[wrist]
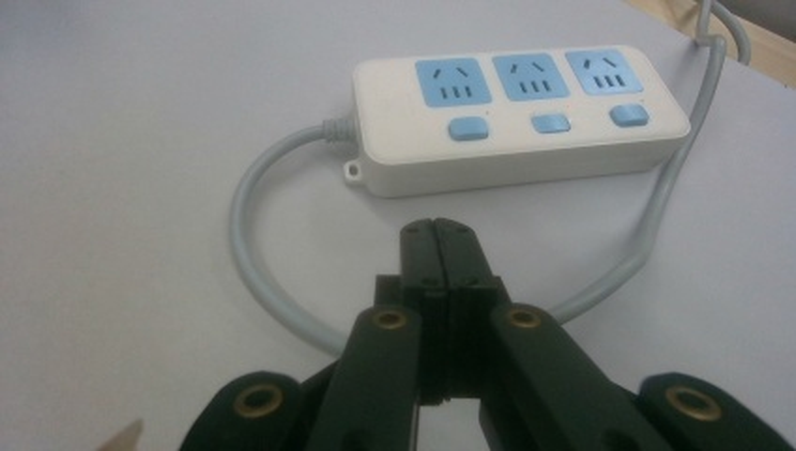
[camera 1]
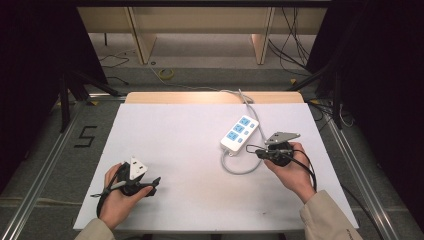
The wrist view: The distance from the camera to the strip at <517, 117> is 19.9 cm.
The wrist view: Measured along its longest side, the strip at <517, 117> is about 16.6 cm.
